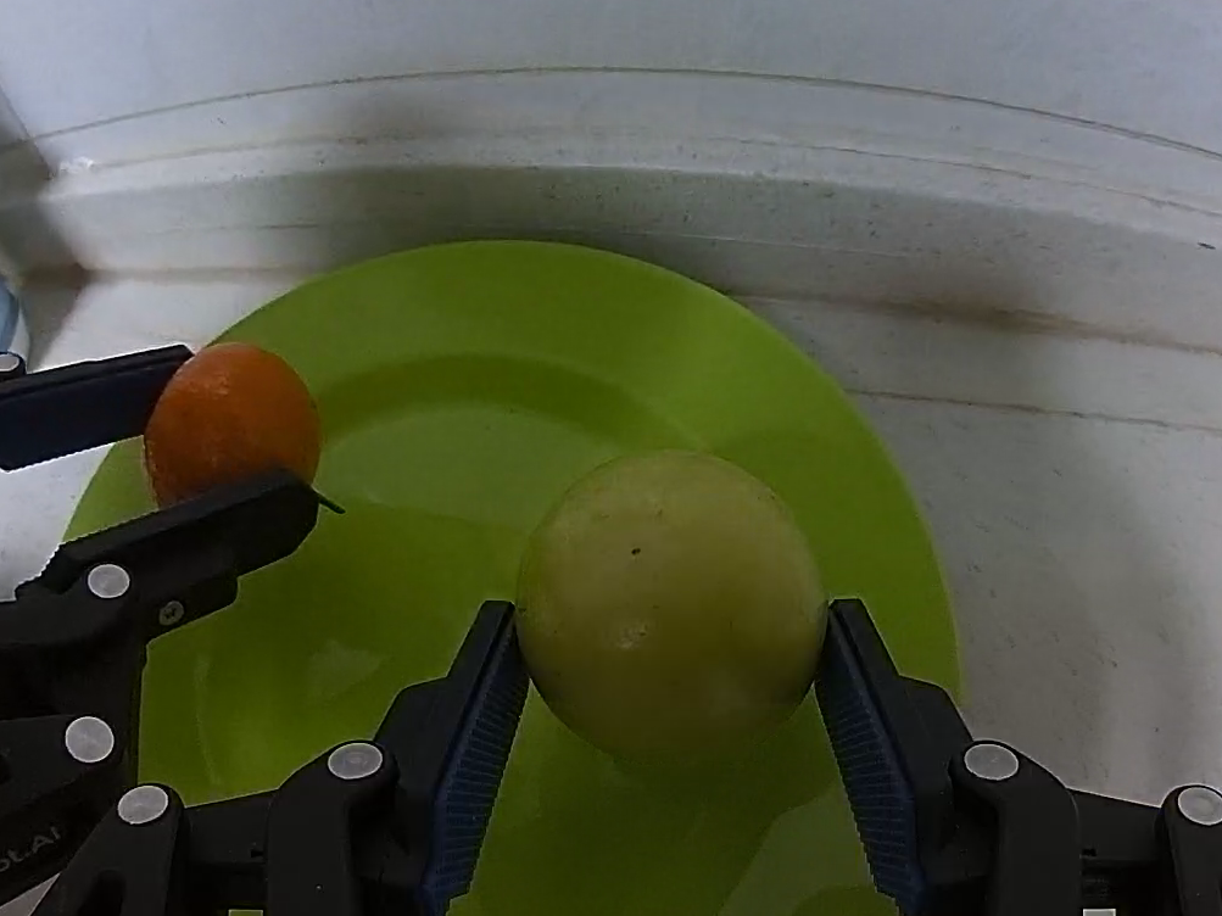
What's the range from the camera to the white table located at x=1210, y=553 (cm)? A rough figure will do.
Approximately 16 cm.
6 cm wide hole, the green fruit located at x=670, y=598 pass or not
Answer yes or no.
Yes.
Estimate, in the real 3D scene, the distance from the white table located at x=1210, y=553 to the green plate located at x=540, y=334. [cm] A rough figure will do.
19 cm or so.
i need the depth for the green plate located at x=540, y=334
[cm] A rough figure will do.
Roughly 18 cm.
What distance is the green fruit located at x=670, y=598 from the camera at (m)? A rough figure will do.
I'd estimate 0.09 m.
